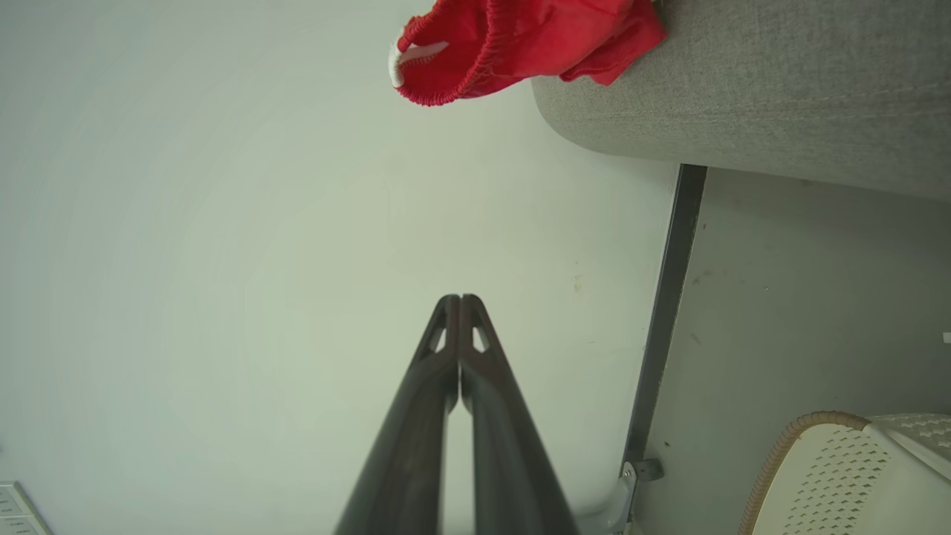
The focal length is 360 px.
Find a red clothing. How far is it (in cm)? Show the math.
Location: (526, 36)
Opposite edges: (393, 52), (646, 52)
Size in the image = 646 - 393 = 253 px
Real size ≈ 13.2 cm
Distance = focal length × real size / size in the image = 360 × 13.2 / 253 = 18.8 cm
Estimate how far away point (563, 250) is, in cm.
60.7
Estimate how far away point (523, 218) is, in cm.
57.3
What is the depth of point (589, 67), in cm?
20.8
